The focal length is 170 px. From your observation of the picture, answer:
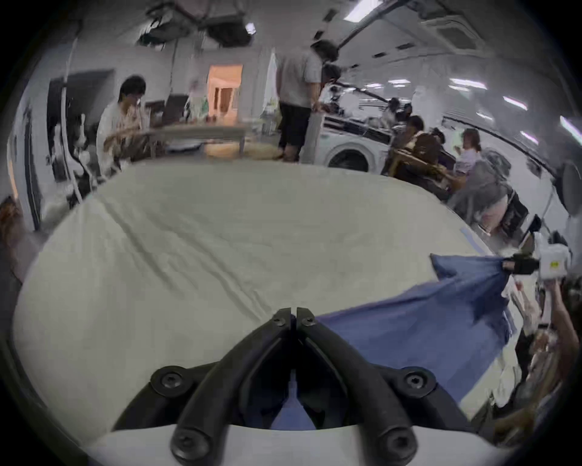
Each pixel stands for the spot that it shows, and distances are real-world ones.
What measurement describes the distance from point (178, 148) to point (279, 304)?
3.521m

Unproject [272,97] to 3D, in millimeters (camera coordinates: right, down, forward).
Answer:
(-628, -4640, 4697)

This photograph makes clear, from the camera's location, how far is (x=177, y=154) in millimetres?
2750

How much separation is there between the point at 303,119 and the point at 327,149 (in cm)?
65.2

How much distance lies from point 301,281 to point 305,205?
0.899 ft

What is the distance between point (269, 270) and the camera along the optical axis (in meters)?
0.302

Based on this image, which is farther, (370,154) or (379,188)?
(370,154)

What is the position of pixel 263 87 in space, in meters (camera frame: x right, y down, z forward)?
(-0.866, -4.547, 4.084)

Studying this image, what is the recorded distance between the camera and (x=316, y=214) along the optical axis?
480 millimetres

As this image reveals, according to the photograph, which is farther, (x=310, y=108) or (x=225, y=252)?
(x=310, y=108)

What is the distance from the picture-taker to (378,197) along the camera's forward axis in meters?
0.684

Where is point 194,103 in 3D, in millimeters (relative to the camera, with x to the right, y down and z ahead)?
(-516, -691, 649)

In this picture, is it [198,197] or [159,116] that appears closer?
[198,197]

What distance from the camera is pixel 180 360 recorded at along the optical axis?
6.10 inches

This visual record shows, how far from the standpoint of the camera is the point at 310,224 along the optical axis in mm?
436

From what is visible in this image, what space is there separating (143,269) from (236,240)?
20.0cm

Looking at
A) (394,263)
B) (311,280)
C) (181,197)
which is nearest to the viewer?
(311,280)

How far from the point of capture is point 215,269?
281mm

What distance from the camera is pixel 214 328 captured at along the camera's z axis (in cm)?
20.3

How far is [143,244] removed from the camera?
0.919ft

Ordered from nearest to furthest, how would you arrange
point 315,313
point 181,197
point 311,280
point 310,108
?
point 315,313 < point 311,280 < point 181,197 < point 310,108

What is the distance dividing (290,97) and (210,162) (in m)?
1.199

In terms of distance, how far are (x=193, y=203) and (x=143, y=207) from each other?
6.41 inches
